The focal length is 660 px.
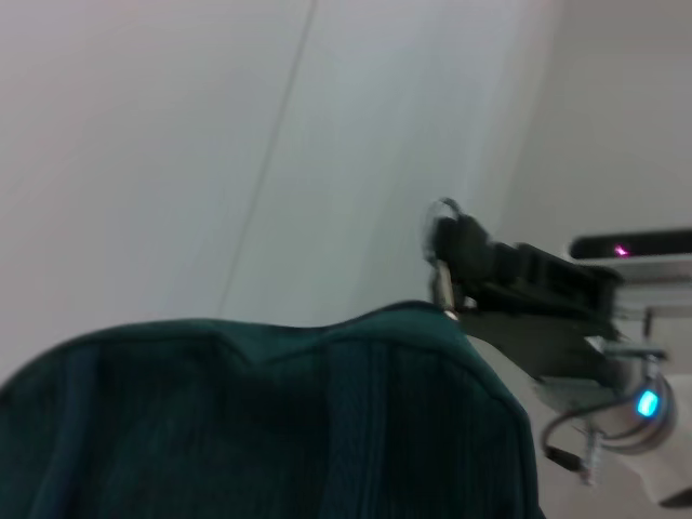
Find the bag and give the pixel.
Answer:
(271, 423)

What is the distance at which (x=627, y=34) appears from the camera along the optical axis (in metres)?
1.50

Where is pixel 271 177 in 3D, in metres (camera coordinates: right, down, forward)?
(-0.070, -0.088, 0.687)

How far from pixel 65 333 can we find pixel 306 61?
36.4cm

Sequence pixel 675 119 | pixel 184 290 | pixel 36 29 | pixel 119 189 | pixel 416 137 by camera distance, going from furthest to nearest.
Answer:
pixel 675 119
pixel 416 137
pixel 184 290
pixel 119 189
pixel 36 29

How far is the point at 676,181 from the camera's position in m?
1.43

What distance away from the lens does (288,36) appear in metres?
0.65

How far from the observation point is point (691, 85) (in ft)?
4.71

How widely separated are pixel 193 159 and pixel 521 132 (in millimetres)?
1121

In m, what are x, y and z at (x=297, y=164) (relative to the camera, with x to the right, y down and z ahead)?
(-0.045, -0.107, 0.722)

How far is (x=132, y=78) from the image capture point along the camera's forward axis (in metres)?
0.49

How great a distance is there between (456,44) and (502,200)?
0.58m

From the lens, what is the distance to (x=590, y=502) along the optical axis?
4.330 feet

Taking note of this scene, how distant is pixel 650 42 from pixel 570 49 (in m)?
0.17

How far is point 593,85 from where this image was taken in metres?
1.52

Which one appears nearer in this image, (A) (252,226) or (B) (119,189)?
(B) (119,189)

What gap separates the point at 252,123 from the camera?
632mm

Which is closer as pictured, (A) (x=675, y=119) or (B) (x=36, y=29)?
(B) (x=36, y=29)
